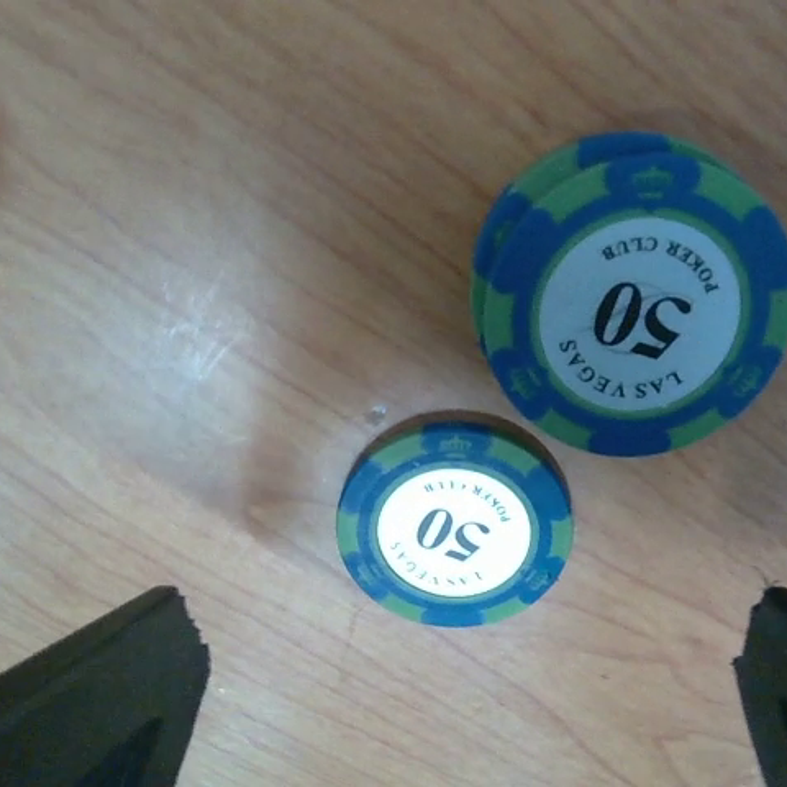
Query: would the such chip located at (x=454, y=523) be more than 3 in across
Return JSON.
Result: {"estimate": false}
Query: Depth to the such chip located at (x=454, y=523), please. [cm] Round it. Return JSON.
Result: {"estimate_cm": 11}
